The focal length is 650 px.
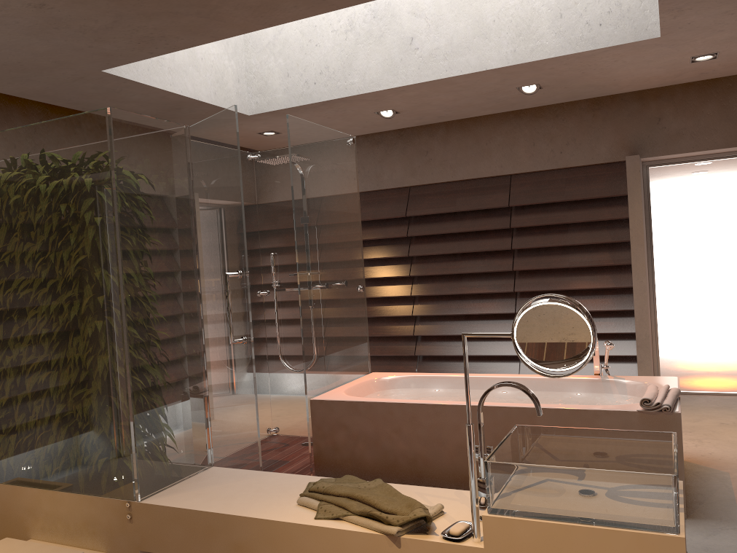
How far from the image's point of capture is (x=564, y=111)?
5.54 metres

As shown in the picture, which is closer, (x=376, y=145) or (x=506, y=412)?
(x=506, y=412)

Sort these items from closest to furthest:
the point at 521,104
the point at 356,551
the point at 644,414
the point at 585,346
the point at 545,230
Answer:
the point at 585,346 → the point at 356,551 → the point at 644,414 → the point at 521,104 → the point at 545,230

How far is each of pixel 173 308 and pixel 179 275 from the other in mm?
116

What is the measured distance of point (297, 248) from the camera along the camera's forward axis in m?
3.85

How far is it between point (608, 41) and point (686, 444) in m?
2.57

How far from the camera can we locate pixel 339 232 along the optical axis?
14.2 ft

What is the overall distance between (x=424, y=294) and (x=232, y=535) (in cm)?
439

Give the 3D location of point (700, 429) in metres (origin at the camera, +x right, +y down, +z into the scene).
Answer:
(2.28, 1.05, 4.44)

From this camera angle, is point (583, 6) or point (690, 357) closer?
point (583, 6)

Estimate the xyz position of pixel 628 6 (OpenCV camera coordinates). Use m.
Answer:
(1.55, -1.61, 3.85)

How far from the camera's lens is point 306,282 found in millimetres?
3920

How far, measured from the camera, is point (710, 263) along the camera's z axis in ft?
17.6

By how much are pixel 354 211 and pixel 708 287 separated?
10.2 ft

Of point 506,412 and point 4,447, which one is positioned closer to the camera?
point 4,447

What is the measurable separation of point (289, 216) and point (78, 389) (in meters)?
2.98

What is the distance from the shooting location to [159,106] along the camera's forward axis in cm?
459

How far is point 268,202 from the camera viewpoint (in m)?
4.97

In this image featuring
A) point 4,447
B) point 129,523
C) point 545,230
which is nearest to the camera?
point 129,523

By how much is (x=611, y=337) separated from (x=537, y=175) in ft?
5.05

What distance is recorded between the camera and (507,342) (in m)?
5.82

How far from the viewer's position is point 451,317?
6.07 m

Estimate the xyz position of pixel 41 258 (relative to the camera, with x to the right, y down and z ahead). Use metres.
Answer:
(-1.06, -0.06, 2.10)
